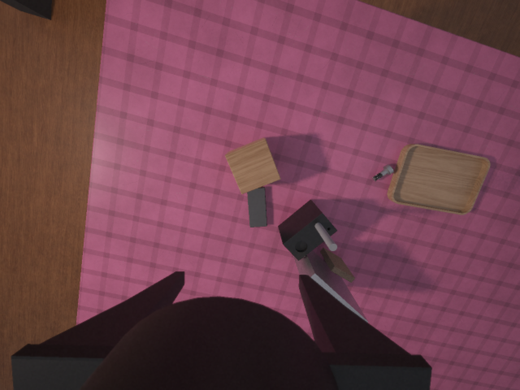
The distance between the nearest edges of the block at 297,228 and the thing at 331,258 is 1.8 inches.
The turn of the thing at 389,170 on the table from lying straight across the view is 36°.
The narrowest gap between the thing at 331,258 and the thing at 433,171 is 4.8 inches.
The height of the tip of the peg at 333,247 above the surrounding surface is 2.4 inches.
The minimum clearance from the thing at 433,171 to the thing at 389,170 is 0.3 inches.
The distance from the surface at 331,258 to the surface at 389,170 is 6.2 inches.
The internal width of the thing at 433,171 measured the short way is 3.4 inches.
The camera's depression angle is 75°.
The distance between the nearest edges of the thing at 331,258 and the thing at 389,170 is 5.2 inches.
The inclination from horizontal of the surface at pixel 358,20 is 0°.
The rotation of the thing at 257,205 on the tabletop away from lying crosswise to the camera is 86°.
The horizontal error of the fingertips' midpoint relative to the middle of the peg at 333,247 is 3.9 inches.
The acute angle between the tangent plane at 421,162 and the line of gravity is 90°.
